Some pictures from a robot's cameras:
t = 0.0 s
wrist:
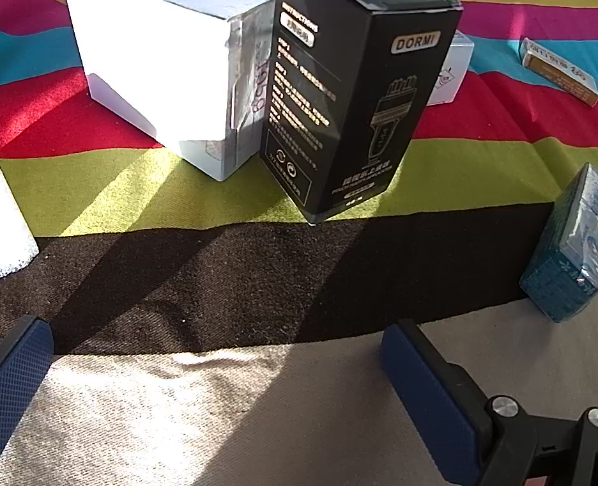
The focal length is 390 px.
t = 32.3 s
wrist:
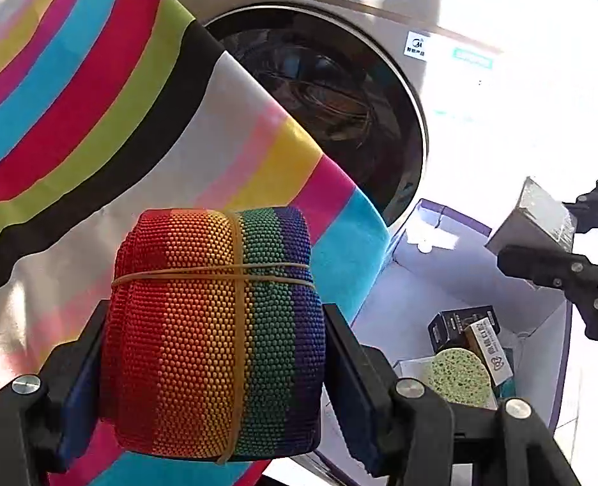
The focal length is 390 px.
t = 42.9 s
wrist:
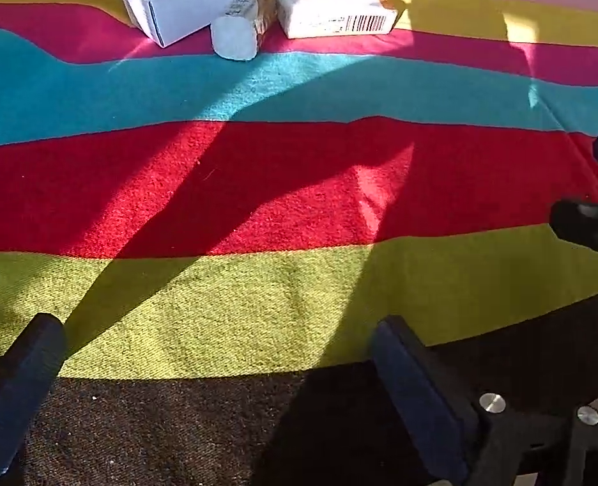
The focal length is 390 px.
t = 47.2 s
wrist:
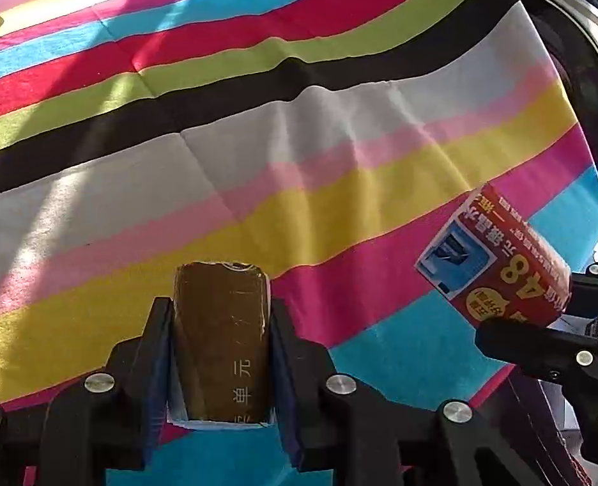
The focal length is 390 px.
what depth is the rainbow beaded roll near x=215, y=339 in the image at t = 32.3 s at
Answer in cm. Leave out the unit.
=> 8.7
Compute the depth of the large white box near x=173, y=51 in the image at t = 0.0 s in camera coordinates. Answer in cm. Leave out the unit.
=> 12.3
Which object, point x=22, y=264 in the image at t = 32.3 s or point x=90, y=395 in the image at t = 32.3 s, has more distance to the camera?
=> point x=22, y=264 in the image at t = 32.3 s
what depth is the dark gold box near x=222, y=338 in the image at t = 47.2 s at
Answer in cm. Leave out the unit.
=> 10.3
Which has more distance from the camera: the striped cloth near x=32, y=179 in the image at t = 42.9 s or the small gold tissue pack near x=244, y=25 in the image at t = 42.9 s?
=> small gold tissue pack
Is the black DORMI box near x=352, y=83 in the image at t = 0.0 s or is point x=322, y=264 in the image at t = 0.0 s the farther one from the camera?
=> point x=322, y=264 in the image at t = 0.0 s
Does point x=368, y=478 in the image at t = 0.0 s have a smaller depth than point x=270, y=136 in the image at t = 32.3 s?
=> yes
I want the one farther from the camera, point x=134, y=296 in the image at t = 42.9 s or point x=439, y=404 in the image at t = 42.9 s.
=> point x=134, y=296 in the image at t = 42.9 s
